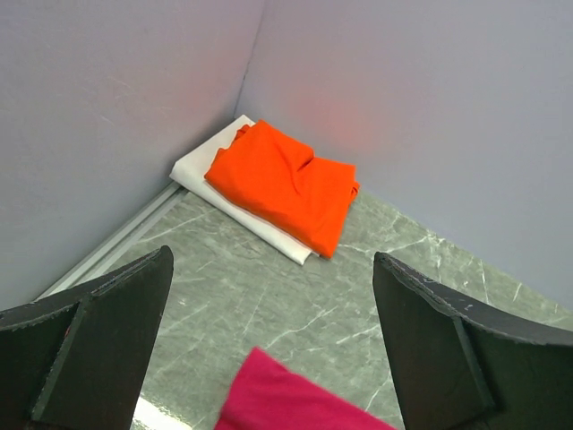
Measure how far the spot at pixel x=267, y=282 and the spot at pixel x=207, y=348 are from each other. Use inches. 5.0
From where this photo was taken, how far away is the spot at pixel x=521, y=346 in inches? 2.2
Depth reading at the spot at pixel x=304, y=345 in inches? 18.4
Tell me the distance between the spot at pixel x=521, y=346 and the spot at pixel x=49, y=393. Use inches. 3.6
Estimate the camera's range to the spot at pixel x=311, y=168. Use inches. 25.6
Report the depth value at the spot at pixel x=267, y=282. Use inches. 20.0
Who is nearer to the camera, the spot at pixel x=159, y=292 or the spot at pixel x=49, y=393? spot at pixel x=49, y=393
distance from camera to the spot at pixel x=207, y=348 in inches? 16.7
